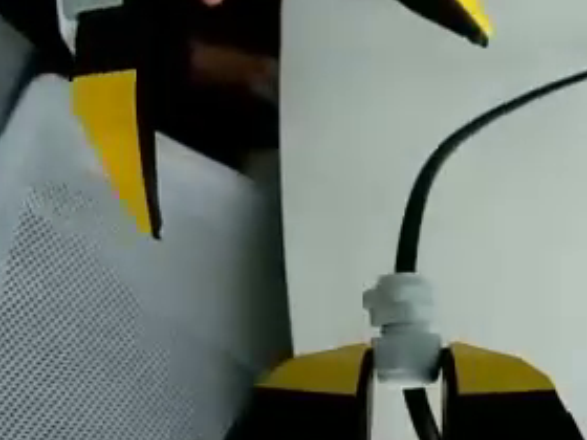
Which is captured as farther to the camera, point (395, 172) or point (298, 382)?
point (395, 172)

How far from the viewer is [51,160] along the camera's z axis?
0.821 ft

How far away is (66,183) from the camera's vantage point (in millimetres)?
259

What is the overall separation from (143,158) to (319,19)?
0.315 meters

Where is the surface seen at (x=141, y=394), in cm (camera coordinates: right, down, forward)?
(-10.3, 11.7, 26.5)

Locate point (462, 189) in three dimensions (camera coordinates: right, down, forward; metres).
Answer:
(0.108, -0.018, 0.271)

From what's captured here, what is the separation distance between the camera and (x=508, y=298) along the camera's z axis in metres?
0.234

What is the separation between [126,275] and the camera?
0.283m

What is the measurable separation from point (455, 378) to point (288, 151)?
262 mm

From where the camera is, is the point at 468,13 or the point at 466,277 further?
the point at 466,277

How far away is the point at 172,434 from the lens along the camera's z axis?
268mm

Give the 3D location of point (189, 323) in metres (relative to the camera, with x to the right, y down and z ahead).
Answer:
(-0.074, 0.074, 0.301)

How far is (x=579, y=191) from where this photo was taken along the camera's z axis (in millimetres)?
239

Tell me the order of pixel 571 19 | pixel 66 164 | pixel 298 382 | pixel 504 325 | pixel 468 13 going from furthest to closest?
pixel 571 19, pixel 66 164, pixel 504 325, pixel 468 13, pixel 298 382

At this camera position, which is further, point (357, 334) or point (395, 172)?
point (395, 172)

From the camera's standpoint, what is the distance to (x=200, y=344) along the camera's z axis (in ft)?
0.976

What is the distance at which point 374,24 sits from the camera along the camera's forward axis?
0.360 metres

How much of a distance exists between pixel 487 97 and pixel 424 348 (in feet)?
0.799

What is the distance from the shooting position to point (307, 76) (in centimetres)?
35.9

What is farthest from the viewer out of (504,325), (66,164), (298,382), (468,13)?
(66,164)

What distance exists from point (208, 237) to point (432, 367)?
24.4 centimetres

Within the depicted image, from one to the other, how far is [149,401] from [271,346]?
98mm

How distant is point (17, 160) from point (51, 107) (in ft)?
0.131
